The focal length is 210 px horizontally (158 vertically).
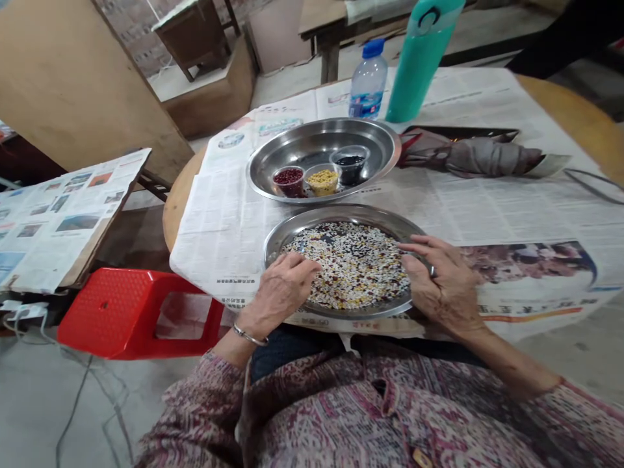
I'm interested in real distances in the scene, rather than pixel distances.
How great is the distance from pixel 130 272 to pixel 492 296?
2.574ft

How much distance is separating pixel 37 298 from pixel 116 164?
89.4 cm

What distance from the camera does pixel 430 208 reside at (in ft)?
1.44

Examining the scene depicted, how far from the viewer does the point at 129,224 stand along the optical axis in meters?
1.21

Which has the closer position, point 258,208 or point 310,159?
point 258,208

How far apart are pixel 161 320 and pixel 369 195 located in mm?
1120

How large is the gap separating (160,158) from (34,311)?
1.33 meters

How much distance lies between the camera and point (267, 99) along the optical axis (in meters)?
1.99

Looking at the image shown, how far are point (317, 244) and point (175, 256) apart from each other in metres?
0.32

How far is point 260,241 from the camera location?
0.42 metres

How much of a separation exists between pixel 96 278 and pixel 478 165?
99.4 centimetres

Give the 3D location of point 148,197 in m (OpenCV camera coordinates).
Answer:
(-1.363, -0.422, 1.461)

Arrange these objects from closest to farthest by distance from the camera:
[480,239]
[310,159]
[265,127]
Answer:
1. [480,239]
2. [310,159]
3. [265,127]

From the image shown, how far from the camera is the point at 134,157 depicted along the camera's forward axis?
801mm

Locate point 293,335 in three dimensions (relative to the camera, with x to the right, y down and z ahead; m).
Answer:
(-0.032, 0.235, 0.363)

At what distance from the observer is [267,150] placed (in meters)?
0.46

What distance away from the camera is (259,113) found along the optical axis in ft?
2.22

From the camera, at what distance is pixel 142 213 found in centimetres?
126.8

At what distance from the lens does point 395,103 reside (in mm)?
521

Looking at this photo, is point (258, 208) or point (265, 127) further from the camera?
point (265, 127)

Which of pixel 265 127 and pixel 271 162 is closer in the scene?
pixel 271 162

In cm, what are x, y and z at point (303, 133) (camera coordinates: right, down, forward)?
(-2.0, -26.4, 43.9)

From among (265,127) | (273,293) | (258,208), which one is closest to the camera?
(273,293)
